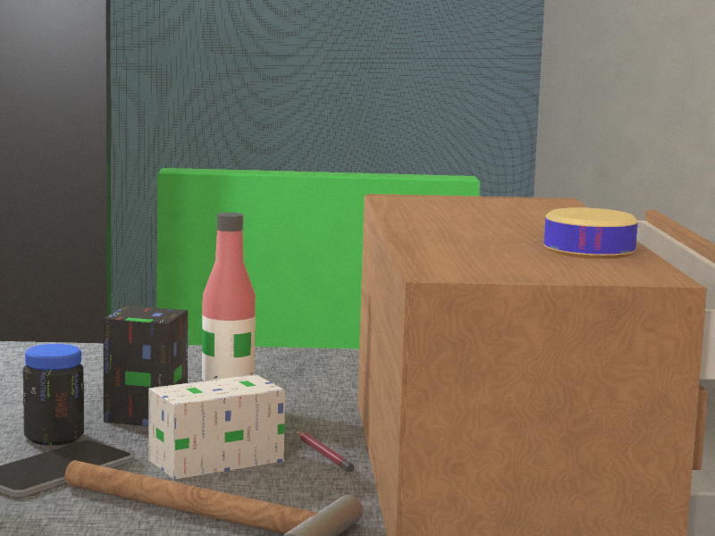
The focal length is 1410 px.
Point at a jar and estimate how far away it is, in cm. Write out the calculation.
Position in the image: (53, 394)
Opposite edges: (53, 344), (53, 445)
Size in pixels = 445 - 344 = 101 px
Physical size ~ 10.7 cm
Depth = focal length * physical size / size in pixels = 1410 * 10.7 / 101 = 149.4 cm
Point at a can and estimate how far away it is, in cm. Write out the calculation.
Position in the image: (591, 232)
Opposite edges: (544, 230), (636, 236)
Size in pixels = sqrt((636 - 544)**2 + (236 - 230)**2) = 92 px
Physical size ~ 8.4 cm
Depth = focal length * physical size / size in pixels = 1410 * 8.4 / 92 = 128.7 cm
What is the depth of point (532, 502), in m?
1.194
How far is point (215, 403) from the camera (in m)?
1.414
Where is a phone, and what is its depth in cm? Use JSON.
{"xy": [54, 467], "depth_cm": 140.6}
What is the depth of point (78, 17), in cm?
261.0
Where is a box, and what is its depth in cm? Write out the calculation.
Position in the image: (141, 359)
Opposite edges: (144, 425), (145, 307)
Size in pixels = sqrt((145 - 144)**2 + (425 - 307)**2) = 118 px
Physical size ~ 13.2 cm
Depth = focal length * physical size / size in pixels = 1410 * 13.2 / 118 = 157.7 cm
